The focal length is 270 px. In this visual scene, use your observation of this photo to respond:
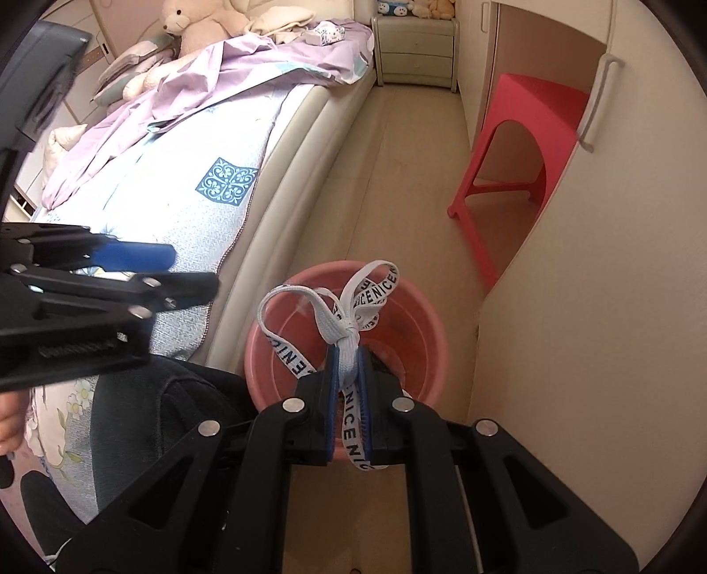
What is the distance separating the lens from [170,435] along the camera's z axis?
0.176 metres

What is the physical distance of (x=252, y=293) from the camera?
1.506ft

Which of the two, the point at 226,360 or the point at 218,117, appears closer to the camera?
the point at 226,360

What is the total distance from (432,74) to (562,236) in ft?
4.566

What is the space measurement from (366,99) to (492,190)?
0.849 meters

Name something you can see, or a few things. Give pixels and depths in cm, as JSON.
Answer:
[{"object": "purple sheet", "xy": [211, 75], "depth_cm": 45.9}, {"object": "red plastic stool", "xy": [521, 146], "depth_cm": 53.7}, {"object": "dark trouser leg", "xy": [168, 406], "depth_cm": 18.9}, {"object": "pink bucket", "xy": [424, 317], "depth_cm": 34.4}, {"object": "white ribbon", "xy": [348, 317], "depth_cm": 14.3}]

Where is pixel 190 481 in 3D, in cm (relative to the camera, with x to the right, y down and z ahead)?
(-3.7, 4.6, 4.3)

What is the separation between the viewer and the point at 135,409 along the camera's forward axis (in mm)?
166

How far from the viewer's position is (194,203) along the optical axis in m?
0.386

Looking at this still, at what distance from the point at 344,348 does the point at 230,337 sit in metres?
0.349

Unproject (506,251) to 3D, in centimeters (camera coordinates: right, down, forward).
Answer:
(44.5, -9.7, 66.5)

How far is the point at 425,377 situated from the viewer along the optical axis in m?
0.345

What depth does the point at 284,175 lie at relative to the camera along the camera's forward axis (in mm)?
508

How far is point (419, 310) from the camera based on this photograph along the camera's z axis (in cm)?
35.3

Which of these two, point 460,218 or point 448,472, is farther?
point 460,218

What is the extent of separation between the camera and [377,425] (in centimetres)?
7.2

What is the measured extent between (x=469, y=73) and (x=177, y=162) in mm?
982
